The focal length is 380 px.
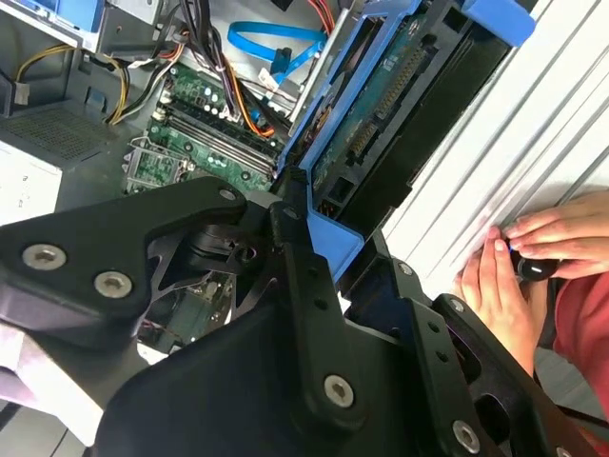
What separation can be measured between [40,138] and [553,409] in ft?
1.348

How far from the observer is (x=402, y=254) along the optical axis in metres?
0.508

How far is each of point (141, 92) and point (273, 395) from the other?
446mm

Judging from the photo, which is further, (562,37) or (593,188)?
(593,188)

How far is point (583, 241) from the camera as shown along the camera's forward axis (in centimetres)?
39.7

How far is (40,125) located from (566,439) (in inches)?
17.33

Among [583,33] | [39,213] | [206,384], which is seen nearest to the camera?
[206,384]

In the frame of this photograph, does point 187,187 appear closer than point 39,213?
Yes

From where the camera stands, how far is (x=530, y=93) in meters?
0.408

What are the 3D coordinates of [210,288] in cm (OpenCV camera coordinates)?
(-12.2, 8.2, 50.1)

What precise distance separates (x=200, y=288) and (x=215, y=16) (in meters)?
0.325

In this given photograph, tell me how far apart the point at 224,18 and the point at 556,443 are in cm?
44.1

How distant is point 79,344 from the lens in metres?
0.064

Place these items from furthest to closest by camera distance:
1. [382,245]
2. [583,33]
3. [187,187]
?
[583,33], [382,245], [187,187]

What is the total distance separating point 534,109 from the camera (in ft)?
1.360

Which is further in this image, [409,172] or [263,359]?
[409,172]

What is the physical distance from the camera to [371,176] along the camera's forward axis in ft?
0.406

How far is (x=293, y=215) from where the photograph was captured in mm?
114

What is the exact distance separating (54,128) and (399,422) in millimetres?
420

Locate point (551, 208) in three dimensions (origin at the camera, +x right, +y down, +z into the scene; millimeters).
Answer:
(286, -20, 430)

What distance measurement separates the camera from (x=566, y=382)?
0.847 m

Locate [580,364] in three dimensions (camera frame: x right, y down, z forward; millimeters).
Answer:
(501, 247, 671)

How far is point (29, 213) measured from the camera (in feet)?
1.121
